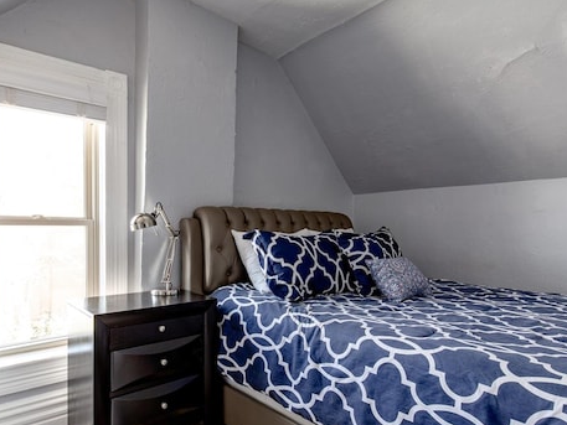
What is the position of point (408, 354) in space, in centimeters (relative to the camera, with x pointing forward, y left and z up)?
(127, -40, -46)

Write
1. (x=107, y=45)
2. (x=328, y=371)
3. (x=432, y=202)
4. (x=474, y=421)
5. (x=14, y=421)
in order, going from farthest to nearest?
(x=432, y=202)
(x=107, y=45)
(x=14, y=421)
(x=328, y=371)
(x=474, y=421)

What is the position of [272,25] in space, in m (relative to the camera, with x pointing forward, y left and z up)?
(2.70, 0.09, 1.27)

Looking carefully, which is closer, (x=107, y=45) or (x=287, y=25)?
(x=107, y=45)

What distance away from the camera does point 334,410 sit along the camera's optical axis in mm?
1413

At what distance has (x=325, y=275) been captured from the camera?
213 centimetres

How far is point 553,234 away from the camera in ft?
8.90

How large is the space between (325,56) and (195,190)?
140cm

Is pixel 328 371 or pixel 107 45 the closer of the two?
pixel 328 371

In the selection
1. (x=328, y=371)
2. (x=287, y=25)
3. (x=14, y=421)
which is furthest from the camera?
(x=287, y=25)

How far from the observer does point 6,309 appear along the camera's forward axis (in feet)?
6.20

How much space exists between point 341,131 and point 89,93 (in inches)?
78.9

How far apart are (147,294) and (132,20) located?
1.66 m

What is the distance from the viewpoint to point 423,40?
2.51m

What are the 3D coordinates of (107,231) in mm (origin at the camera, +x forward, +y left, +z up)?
(2163, 1034, -109)

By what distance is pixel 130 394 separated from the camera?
1.60 m

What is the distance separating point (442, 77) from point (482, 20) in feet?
1.30

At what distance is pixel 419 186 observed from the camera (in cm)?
336

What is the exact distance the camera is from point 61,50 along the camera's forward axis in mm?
2032

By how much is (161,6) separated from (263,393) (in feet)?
7.28

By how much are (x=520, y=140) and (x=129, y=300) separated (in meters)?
2.56

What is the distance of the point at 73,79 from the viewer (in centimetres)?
205

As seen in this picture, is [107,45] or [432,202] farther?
[432,202]
